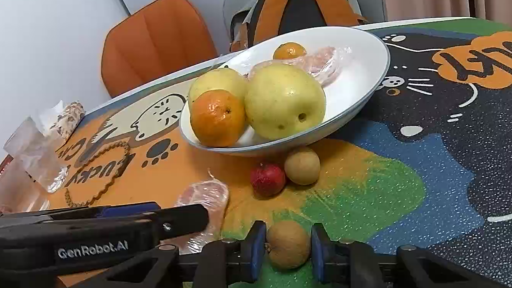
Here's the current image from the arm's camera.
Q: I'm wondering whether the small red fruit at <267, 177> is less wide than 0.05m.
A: Yep.
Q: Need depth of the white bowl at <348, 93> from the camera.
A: I'd say 0.247m.
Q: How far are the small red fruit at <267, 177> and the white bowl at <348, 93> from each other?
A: approx 0.110m
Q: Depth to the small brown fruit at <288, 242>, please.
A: The depth is 0.134m.
